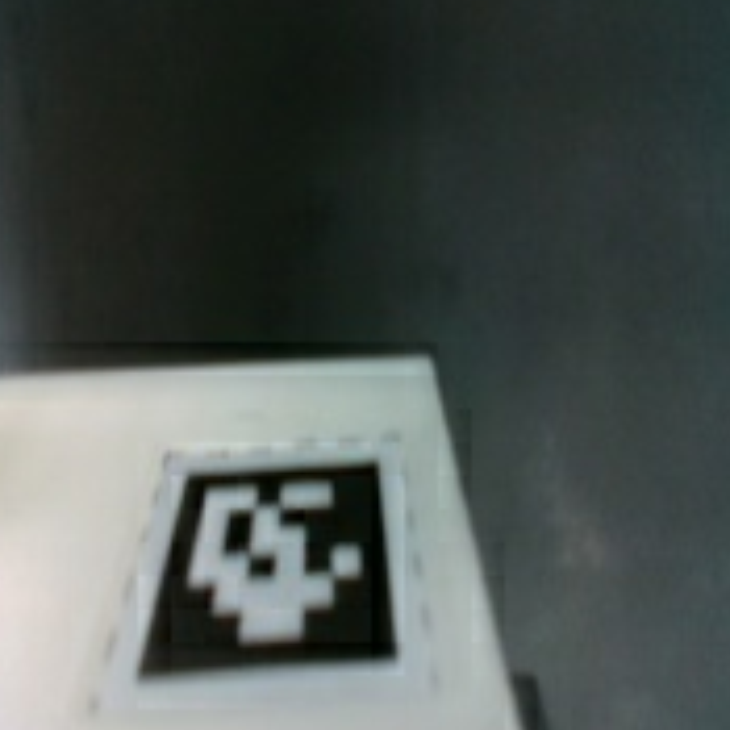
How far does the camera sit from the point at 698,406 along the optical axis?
5.56 inches

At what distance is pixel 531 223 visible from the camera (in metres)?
0.132

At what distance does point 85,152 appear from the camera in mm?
125

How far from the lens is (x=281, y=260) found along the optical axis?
131 millimetres

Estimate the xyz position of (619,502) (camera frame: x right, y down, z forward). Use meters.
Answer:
(0.055, 0.017, 0.145)

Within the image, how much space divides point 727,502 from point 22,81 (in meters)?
0.152

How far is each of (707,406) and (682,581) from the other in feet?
0.078

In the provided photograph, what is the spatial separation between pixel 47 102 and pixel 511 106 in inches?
3.46

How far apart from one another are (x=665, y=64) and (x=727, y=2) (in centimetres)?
1.2

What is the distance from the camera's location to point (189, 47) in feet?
0.402

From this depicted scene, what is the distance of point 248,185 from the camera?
12.8 centimetres

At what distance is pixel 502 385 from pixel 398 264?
0.027 metres

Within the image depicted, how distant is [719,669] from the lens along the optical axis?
0.506 ft

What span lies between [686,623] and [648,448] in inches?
1.08

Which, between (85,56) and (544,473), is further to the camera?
(544,473)

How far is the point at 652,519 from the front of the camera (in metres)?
0.146

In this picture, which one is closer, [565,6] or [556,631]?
[565,6]

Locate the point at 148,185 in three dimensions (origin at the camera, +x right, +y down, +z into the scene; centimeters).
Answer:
(-4.2, -2.0, 12.7)

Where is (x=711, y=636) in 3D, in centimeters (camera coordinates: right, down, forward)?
(7.8, 3.5, 15.2)

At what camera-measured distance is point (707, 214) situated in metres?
0.133
